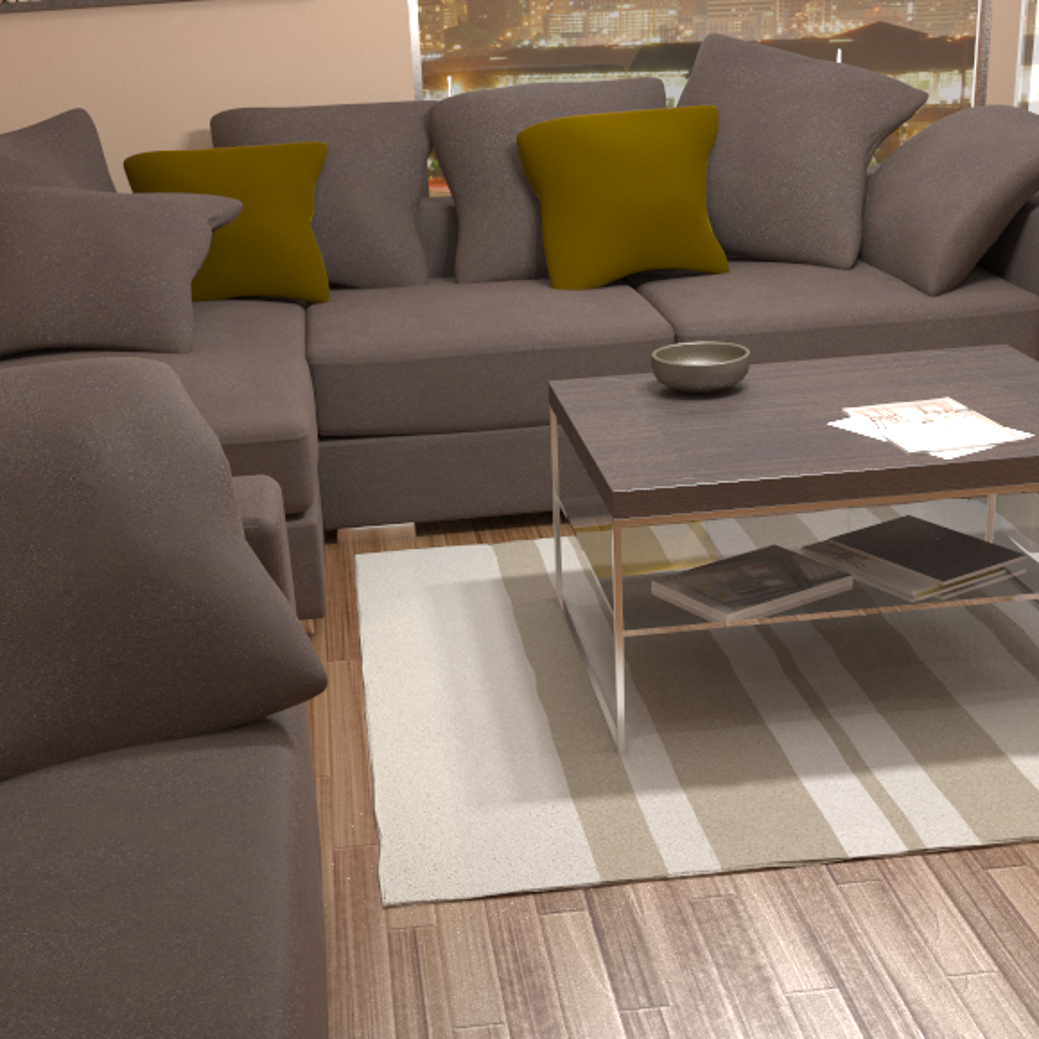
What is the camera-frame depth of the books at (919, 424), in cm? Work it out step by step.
Opposite edges: (847, 407), (1025, 439)
Physical span across the view ~ 36.7 cm
Span in the image = sqrt((1025 - 847)**2 + (439 - 407)**2) = 181 px
Focal length ~ 1590 px
Distance from the camera = focal length * physical span / span in the image = 1590 * 36.7 / 181 = 322.4 cm
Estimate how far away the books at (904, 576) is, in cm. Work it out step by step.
Opposite edges: (802, 550), (1002, 574)
Physical span across the view ~ 42.3 cm
Span in the image = sqrt((1002 - 802)**2 + (574 - 550)**2) = 201 px
Distance from the camera = focal length * physical span / span in the image = 1590 * 42.3 / 201 = 334.6 cm
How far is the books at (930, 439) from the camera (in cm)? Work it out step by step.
Opposite edges: (830, 422), (1030, 436)
Physical span across the view ~ 40.5 cm
Span in the image = sqrt((1030 - 830)**2 + (436 - 422)**2) = 200 px
Distance from the camera = focal length * physical span / span in the image = 1590 * 40.5 / 200 = 322.0 cm
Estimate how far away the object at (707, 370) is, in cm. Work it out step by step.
Opposite edges: (651, 363), (750, 363)
Physical span across the view ~ 22.4 cm
Span in the image = 750 - 651 = 99 px
Distance from the camera = focal length * physical span / span in the image = 1590 * 22.4 / 99 = 359.8 cm
